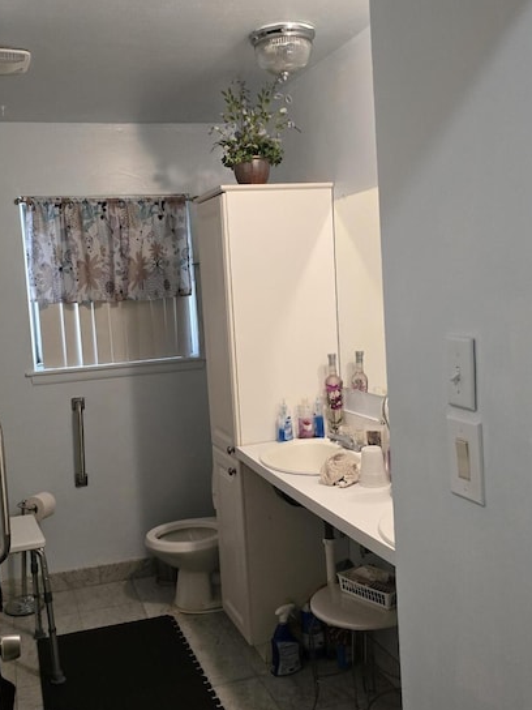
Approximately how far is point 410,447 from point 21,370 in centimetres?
284

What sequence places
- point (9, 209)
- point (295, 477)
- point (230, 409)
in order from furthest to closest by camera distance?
point (9, 209), point (230, 409), point (295, 477)

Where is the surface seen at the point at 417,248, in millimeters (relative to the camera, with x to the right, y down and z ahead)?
(260, -183, 1310)

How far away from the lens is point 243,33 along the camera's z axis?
268 centimetres

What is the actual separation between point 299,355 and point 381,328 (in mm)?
384

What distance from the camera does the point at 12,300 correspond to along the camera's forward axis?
377 centimetres

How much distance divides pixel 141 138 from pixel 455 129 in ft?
9.80

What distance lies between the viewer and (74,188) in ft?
12.5

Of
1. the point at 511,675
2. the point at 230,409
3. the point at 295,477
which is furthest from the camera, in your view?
the point at 230,409

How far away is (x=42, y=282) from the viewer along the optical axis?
375 cm

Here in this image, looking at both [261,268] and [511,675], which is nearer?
[511,675]

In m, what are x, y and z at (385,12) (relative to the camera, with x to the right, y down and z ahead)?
(0.21, -0.60, 1.34)

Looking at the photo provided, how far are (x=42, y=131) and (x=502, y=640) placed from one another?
334 centimetres

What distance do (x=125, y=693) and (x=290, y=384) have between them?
1368 mm

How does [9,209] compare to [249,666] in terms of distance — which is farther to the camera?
[9,209]

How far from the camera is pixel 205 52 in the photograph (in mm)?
2868

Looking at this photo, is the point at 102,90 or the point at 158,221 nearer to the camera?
the point at 102,90

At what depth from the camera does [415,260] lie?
1.32 m

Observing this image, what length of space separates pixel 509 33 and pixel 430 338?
48 centimetres

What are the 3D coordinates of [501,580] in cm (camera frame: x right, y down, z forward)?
(36, 34, 117)

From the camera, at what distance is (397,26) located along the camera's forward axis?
1.31 meters

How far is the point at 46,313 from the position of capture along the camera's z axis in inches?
151

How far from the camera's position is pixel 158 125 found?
3933mm
